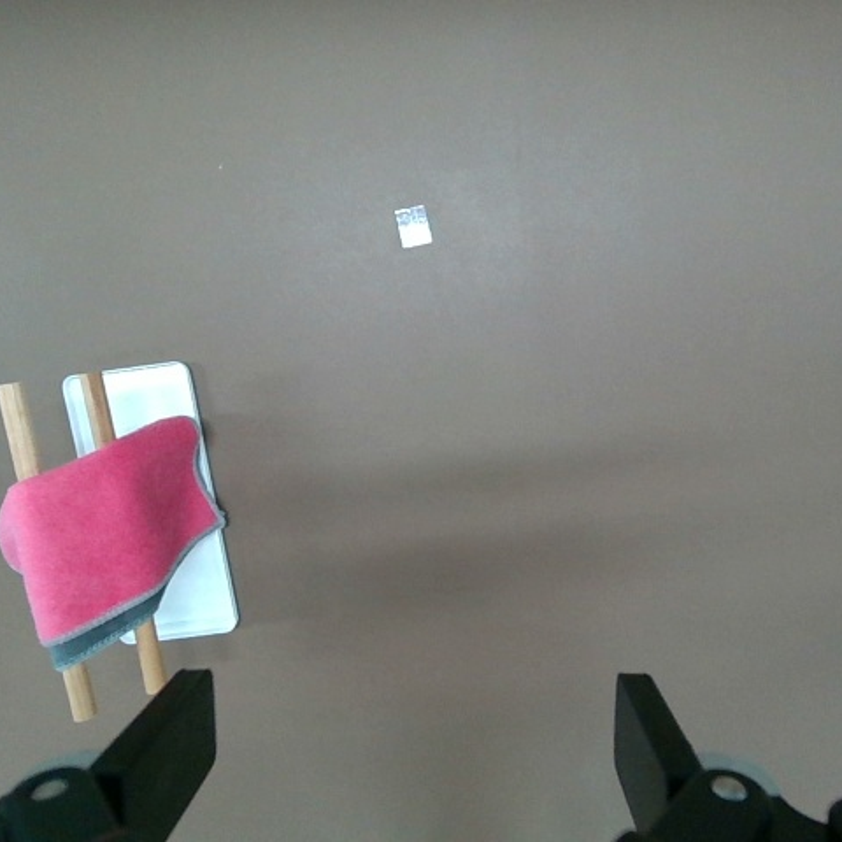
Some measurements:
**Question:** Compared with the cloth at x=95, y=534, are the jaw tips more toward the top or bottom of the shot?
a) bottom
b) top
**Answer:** a)

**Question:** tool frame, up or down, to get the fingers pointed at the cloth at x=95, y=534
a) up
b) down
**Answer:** b)

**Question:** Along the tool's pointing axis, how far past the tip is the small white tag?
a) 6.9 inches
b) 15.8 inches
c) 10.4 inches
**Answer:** b)

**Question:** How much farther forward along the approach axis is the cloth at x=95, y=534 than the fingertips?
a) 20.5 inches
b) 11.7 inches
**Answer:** b)

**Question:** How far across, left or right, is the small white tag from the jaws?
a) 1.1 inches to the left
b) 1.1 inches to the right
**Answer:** a)

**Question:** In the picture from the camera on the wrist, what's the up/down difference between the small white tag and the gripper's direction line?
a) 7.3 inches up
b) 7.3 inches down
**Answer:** a)

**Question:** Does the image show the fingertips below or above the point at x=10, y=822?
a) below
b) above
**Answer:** b)

